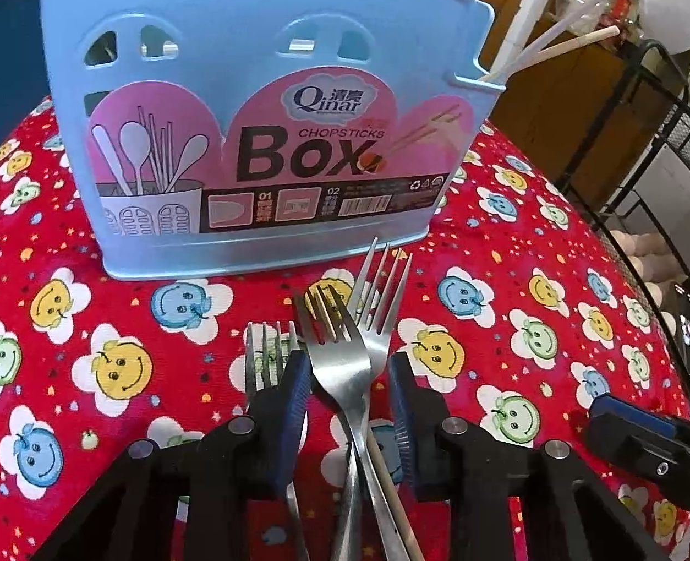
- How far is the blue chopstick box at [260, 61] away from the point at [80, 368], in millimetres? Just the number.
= 139
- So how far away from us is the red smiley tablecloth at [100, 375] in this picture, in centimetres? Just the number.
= 11.2
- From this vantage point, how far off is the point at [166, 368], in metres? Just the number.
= 0.125
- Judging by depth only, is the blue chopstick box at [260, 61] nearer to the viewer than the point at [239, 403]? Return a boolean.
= true
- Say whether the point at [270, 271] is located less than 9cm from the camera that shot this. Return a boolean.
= false
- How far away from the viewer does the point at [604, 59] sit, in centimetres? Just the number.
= 56.2
